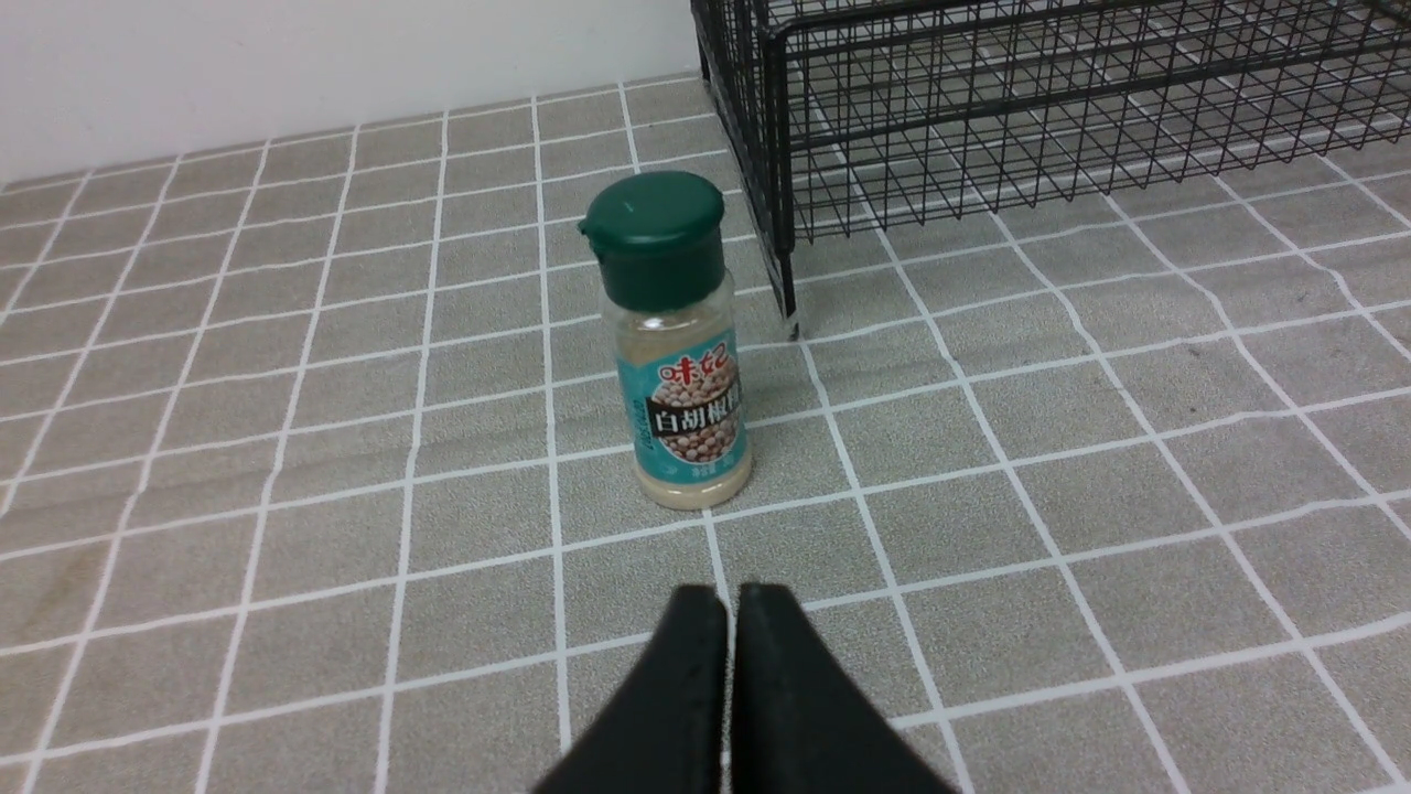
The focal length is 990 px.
For a two-finger grasp, how wide is the jar (cm)?
3.4 cm or so.
How much distance separates the camera from the jar (cm)?
Roughly 27.2 cm from the viewpoint.
